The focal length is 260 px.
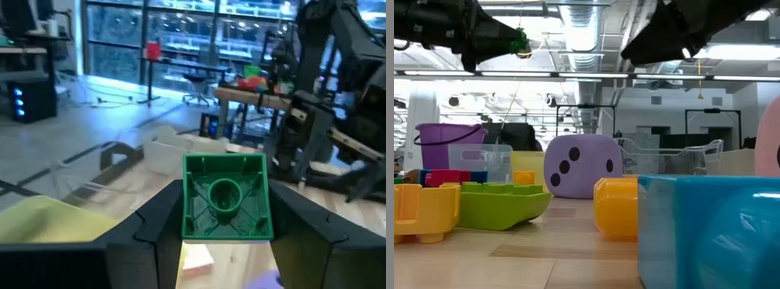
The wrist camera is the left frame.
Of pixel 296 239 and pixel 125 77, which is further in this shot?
pixel 125 77

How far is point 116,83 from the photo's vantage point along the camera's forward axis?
5095mm

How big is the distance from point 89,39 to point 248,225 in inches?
225.84

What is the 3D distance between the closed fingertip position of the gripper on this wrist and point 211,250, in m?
0.341

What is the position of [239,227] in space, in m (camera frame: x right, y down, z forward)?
(0.018, 0.032, 0.098)

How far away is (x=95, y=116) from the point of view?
3.682 meters

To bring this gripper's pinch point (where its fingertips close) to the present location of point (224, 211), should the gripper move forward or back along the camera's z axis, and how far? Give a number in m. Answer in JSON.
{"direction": "back", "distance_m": 0.019}

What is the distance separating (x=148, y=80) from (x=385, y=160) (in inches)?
185.16

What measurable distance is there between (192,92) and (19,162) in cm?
289.0

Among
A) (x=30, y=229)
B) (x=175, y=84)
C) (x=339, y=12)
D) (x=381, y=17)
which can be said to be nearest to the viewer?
(x=30, y=229)

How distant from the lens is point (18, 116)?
319.6cm

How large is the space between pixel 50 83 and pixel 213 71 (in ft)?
7.575

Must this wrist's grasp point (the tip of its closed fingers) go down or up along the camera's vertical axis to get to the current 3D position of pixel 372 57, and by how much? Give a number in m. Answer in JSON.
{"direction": "up", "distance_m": 0.145}

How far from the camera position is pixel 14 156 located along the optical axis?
2399mm

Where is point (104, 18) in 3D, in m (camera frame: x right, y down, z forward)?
(-1.624, -2.306, 4.829)

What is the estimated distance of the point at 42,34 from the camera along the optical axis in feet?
12.373

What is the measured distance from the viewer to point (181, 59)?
14.597 feet

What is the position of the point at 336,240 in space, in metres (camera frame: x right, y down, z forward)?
(0.033, 0.022, 0.058)

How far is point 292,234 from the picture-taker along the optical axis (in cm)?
7.5

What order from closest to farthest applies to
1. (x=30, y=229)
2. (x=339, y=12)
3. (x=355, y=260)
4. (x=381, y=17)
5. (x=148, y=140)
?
(x=355, y=260), (x=30, y=229), (x=339, y=12), (x=148, y=140), (x=381, y=17)

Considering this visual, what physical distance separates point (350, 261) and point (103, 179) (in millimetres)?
566

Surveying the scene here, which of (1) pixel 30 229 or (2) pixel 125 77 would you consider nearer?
(1) pixel 30 229

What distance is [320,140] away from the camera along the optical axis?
11.45 inches

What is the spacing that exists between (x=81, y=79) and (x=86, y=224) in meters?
5.364

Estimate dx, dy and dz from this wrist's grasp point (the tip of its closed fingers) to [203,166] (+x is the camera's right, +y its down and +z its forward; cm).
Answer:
(-1.0, -1.2, -0.4)

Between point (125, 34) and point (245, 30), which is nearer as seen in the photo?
point (245, 30)

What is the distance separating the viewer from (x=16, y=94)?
3.117 metres
